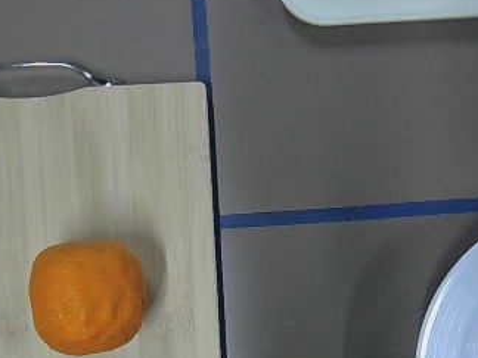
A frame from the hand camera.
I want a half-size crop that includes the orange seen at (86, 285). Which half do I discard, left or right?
Right.
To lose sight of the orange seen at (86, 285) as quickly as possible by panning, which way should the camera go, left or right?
Right.
